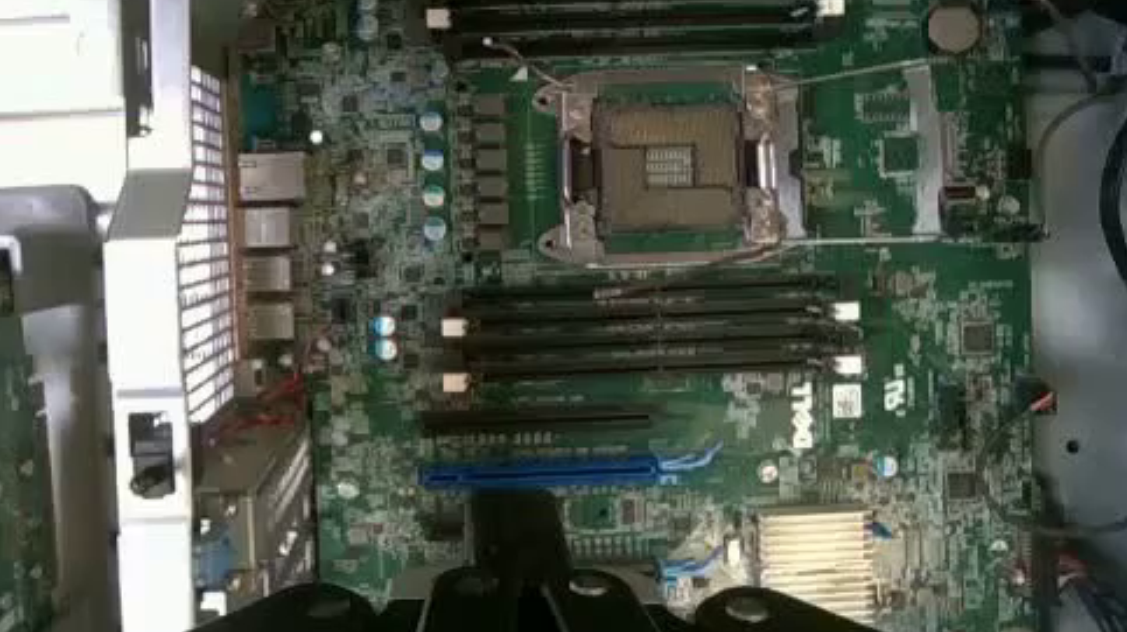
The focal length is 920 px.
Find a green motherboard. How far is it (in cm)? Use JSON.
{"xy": [841, 423], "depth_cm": 35.6}
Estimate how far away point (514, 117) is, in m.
0.355
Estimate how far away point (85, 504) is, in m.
0.374
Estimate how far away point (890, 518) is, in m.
0.357
